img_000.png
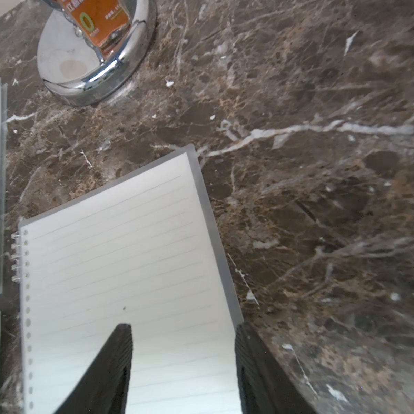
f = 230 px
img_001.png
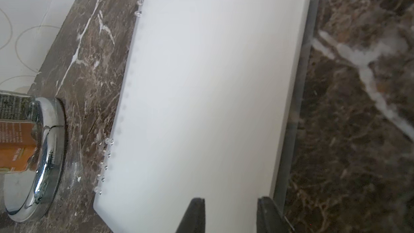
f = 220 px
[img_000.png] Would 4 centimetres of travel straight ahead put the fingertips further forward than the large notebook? Nope
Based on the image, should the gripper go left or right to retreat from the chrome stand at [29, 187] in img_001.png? Right
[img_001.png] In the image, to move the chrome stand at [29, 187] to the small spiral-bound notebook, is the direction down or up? Up
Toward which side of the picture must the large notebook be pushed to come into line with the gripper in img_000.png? Right
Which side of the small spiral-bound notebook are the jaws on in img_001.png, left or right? Right
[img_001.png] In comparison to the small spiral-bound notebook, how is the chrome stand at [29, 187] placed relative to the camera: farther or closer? Farther
